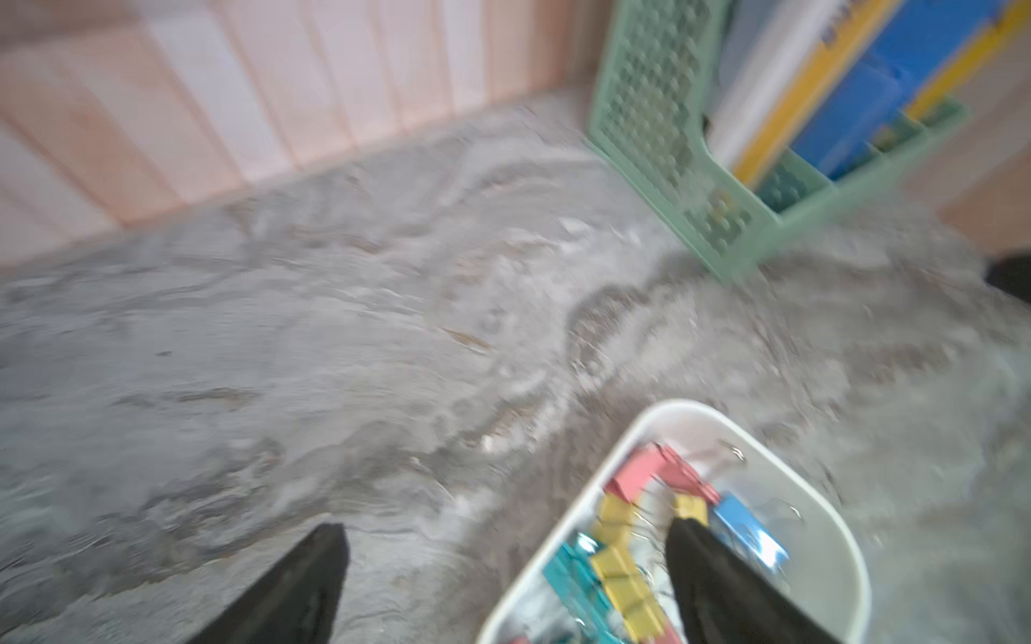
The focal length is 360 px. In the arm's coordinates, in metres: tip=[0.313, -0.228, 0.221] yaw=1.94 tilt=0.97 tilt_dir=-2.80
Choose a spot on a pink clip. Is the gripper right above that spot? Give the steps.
Pink clip: at (646, 461)
Spot straight below the gripper: (494, 538)
Offset right in the image ~ 0.118 m
Offset up in the image ~ 0.050 m
Image right, in the arm's axes = (cos(yaw), sin(yaw)) = (cos(1.94), sin(1.94)) = (-0.361, 0.933)
Image up, in the arm's axes = (-sin(yaw), cos(yaw)) = (-0.933, -0.361)
Move = offset right * image right + offset up * image up = 0.118 * (-0.361, 0.933) + 0.050 * (-0.933, -0.361) = (-0.089, 0.092) m
New position = tip + move = (0.313, -0.228) + (-0.089, 0.092) = (0.224, -0.136) m
Distance to move = sqrt((-0.089)**2 + 0.092**2) = 0.128 m
Lined up (within 0.02 m)? 0.128 >= 0.02, so no
